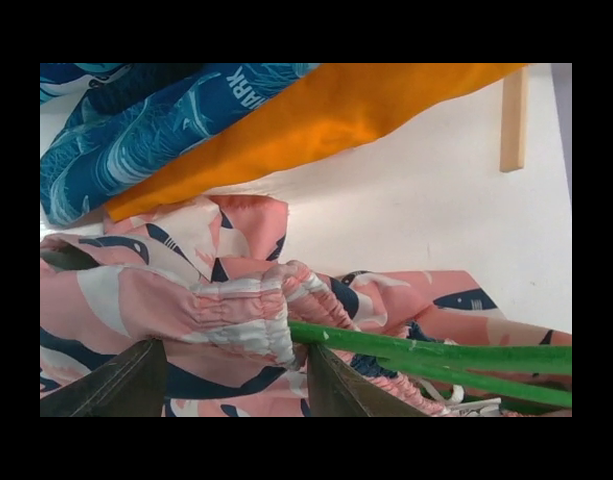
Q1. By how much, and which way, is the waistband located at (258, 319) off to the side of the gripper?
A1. Estimate: 0.3 inches to the right.

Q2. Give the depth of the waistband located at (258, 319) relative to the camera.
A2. The depth is 5.2 inches.

